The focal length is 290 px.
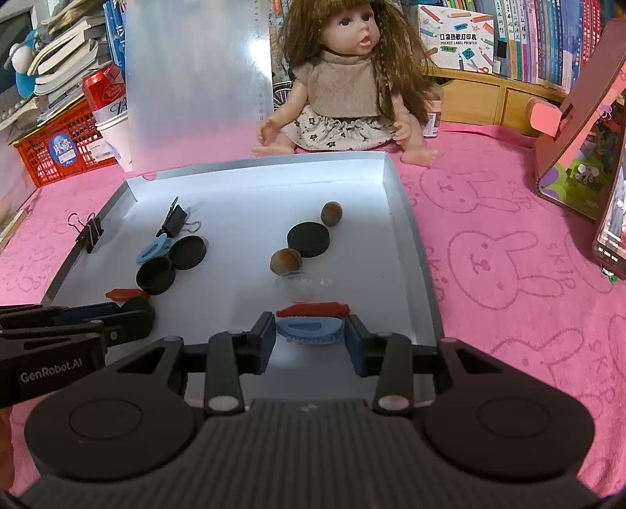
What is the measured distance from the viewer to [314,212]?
0.26 m

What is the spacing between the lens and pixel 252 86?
0.33 m

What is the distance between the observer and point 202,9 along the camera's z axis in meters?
0.28

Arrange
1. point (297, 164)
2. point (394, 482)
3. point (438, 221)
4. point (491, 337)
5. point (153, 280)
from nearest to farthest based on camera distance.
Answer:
point (394, 482) < point (491, 337) < point (153, 280) < point (438, 221) < point (297, 164)

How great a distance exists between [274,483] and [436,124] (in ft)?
1.33

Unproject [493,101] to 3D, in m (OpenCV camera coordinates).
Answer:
(0.276, -0.221, 0.330)

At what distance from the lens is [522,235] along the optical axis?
0.708 feet

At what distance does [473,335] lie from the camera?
0.16 meters

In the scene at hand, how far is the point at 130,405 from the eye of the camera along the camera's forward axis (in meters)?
0.05

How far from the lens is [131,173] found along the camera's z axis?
39.1 cm

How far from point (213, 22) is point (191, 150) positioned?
19.1cm

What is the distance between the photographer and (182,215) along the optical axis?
0.865 feet

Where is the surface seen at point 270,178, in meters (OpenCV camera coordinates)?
(-0.038, -0.071, 0.284)

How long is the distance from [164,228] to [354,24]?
28.2 cm

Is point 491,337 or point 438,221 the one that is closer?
point 491,337

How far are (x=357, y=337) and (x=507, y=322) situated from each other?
0.437 feet

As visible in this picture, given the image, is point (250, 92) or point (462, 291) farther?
point (250, 92)

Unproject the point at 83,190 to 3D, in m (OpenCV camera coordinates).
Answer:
(-0.391, -0.101, 0.386)

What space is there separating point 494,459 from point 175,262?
0.24m

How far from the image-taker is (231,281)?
0.692 feet

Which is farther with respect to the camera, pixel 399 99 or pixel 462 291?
pixel 399 99

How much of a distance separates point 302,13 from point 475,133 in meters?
0.29

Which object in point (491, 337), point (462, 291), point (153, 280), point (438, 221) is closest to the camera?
point (491, 337)
